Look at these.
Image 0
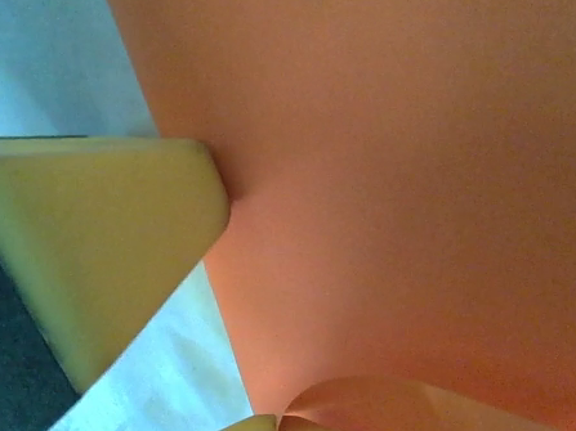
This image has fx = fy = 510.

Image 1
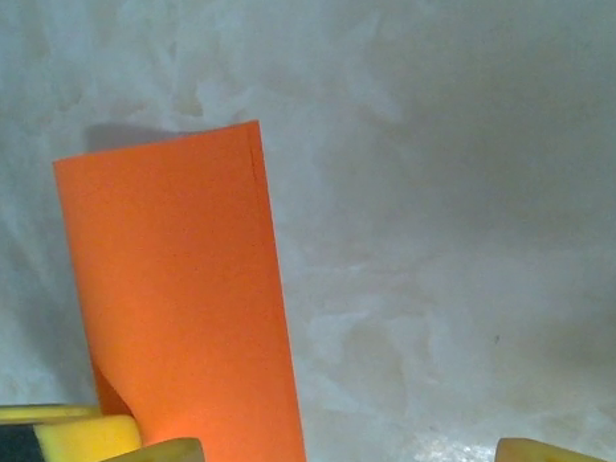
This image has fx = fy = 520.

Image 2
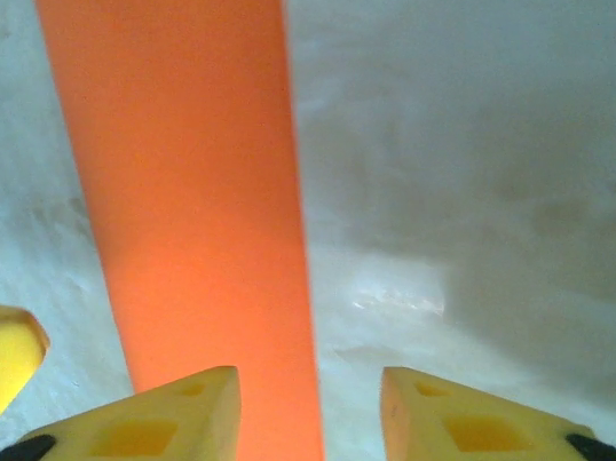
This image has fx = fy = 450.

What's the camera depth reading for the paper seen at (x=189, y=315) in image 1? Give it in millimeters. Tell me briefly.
Somewhere near 183 mm.
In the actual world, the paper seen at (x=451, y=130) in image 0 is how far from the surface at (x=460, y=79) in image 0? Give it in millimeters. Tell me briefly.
Somewhere around 6 mm.
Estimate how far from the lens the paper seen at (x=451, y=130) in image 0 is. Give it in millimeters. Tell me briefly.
62 mm or so.
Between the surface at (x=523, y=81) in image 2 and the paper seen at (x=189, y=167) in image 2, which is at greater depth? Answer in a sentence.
I'd go with the paper seen at (x=189, y=167) in image 2.
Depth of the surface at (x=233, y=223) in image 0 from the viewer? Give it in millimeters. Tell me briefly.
Roughly 98 mm.
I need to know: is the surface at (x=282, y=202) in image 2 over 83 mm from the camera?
yes
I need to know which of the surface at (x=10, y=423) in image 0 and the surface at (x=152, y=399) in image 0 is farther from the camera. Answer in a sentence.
It's the surface at (x=152, y=399) in image 0.
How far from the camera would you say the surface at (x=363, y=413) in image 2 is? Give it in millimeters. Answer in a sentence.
The surface at (x=363, y=413) in image 2 sits about 130 mm away.
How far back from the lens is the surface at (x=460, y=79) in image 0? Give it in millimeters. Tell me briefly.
Estimated at 59 mm.
